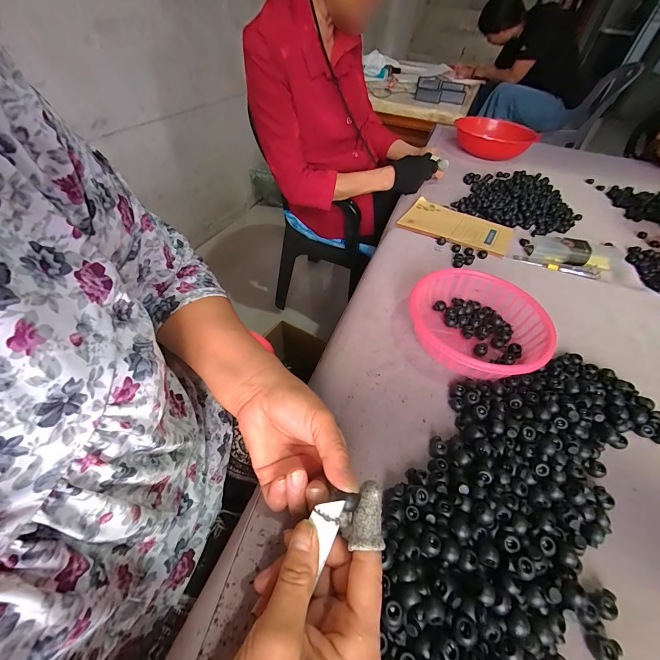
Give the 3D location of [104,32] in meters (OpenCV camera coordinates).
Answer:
(-0.636, -0.838, 0.870)

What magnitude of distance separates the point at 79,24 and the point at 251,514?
126.5cm

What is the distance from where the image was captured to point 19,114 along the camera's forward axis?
0.535ft

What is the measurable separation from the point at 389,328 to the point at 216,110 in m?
1.322

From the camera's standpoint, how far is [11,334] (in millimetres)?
157

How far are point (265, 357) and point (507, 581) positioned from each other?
0.839 ft

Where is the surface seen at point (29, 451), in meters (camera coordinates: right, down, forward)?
(-0.164, 0.066, 0.168)

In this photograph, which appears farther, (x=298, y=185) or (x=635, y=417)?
(x=298, y=185)

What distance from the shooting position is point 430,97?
1792 millimetres

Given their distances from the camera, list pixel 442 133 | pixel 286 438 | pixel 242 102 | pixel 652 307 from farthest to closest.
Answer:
pixel 242 102 → pixel 442 133 → pixel 652 307 → pixel 286 438

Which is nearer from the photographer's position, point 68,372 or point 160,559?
point 68,372

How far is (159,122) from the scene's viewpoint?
3.731 ft

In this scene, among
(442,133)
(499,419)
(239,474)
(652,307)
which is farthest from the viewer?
(442,133)

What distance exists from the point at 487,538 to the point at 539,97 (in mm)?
2642

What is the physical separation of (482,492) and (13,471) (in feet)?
1.048

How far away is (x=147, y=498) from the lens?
0.252 meters

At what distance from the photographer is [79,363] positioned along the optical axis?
0.594 ft

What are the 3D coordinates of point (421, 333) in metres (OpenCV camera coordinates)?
(0.108, 0.004, 0.364)

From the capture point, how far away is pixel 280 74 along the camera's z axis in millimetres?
636

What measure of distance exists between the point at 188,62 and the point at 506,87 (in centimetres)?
188.0

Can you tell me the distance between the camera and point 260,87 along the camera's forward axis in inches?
25.56

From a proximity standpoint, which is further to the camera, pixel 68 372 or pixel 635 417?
pixel 635 417

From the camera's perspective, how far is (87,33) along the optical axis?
2.753 feet
